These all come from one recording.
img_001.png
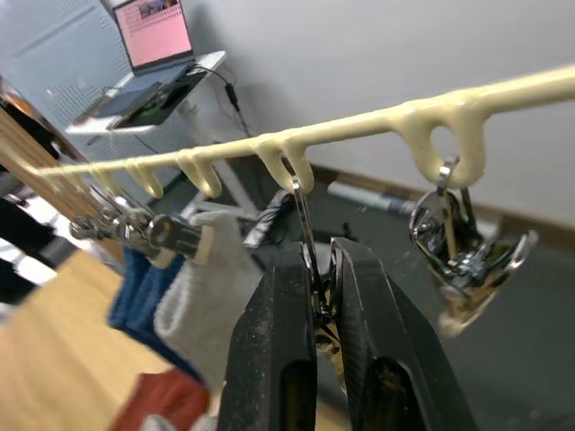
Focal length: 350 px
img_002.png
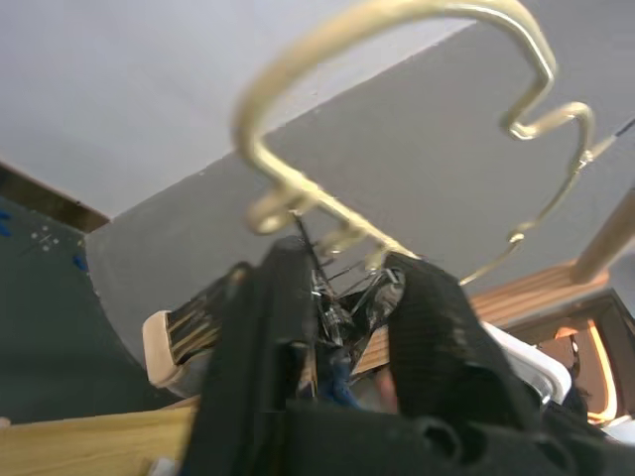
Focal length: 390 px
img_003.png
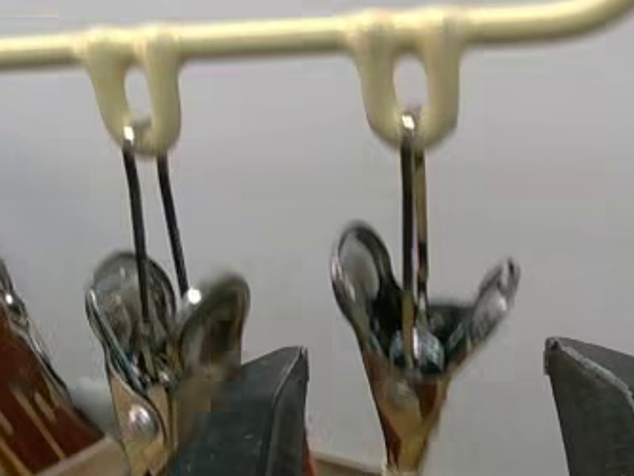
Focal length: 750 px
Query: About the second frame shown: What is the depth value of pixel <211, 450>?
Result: Approx. 58 mm
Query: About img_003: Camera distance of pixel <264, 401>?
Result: Approx. 81 mm
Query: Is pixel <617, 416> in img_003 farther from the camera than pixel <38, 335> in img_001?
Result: No
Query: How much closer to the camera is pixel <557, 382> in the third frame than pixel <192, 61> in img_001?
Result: 1034 mm
